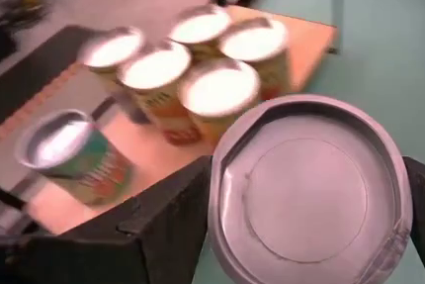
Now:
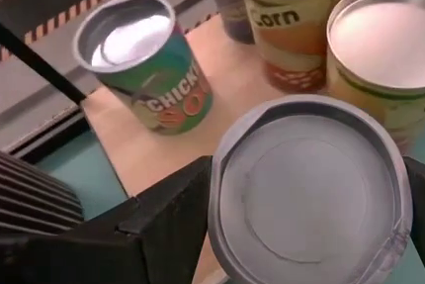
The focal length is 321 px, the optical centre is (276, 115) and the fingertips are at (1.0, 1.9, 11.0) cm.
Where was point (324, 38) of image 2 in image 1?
[181, 104]
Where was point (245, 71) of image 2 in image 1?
[151, 142]
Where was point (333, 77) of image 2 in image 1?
[201, 127]
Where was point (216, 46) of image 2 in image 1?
[126, 132]
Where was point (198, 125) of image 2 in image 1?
[124, 192]
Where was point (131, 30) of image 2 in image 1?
[62, 136]
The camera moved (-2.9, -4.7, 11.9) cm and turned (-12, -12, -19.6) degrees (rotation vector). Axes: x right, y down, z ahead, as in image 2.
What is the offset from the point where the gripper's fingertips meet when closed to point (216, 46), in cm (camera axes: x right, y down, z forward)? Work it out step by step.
In image 1: (126, 132)
Lens distortion: small, but the parallax is too slight for a reliable depth
Estimated depth: about 28.7 cm
Right of the camera = (x - centre x) * depth / focal length = (216 - 276) * 28.7 / 321 = -5.4 cm
Down from the camera = (y - centre y) * depth / focal length = (46 - 115) * 28.7 / 321 = -6.2 cm
From the fingertips = (right, down, depth) - fingertips = (-5.4, -6.2, 28.7) - (1.0, 1.9, 11.0) = (-6.4, -8.1, 17.7) cm
Between the fingers? no
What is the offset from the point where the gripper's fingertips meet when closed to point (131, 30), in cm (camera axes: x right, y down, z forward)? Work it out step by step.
In image 1: (62, 136)
Lens distortion: small, but the parallax is too slight for a reliable depth
Estimated depth: about 19.8 cm
Right of the camera = (x - centre x) * depth / focal length = (131 - 276) * 19.8 / 321 = -8.9 cm
Down from the camera = (y - centre y) * depth / focal length = (30 - 115) * 19.8 / 321 = -5.2 cm
From the fingertips = (right, down, depth) - fingertips = (-8.9, -5.2, 19.8) - (1.0, 1.9, 11.0) = (-9.9, -7.1, 8.8) cm
Between the fingers? no
